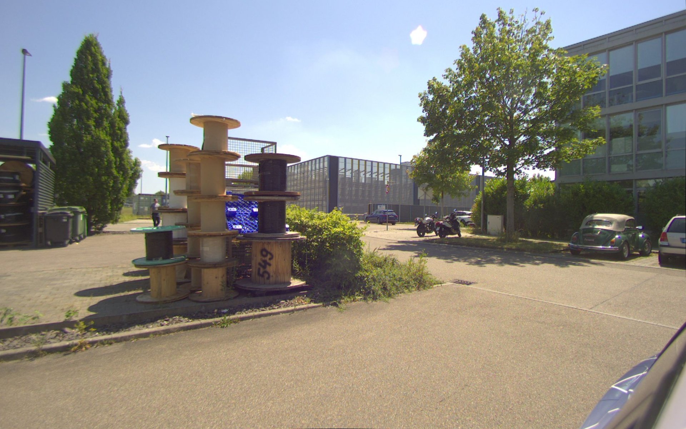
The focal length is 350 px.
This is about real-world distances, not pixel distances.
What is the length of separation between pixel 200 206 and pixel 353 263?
2.79 meters

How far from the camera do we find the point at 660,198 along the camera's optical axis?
15662mm

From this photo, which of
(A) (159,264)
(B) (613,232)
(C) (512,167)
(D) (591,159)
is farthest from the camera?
(D) (591,159)

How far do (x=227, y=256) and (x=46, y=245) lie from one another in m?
9.63

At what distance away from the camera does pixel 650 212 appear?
15.9 meters

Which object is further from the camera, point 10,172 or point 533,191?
point 533,191

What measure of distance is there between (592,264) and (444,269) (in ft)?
15.7

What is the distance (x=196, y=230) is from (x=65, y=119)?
50.8ft

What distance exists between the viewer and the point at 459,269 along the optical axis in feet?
29.5

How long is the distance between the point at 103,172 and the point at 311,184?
37.1 m

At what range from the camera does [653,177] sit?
1848 centimetres

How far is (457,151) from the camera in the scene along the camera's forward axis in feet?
50.1

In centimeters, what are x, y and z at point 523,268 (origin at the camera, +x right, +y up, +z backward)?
(484, -146, -930)

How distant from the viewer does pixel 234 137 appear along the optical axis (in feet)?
24.3

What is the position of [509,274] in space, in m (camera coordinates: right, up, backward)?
(4.14, -1.48, -8.57)

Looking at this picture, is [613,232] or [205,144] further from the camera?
[613,232]

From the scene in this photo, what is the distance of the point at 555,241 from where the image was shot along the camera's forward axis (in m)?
15.2

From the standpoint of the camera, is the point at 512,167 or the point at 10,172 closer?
the point at 10,172

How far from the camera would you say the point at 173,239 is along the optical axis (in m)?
6.78

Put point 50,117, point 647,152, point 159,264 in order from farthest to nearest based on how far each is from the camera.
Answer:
point 647,152, point 50,117, point 159,264

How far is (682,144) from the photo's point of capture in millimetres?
17600

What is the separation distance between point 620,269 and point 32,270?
46.8ft

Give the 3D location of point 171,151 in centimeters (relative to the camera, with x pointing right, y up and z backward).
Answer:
(-333, 113, -708)
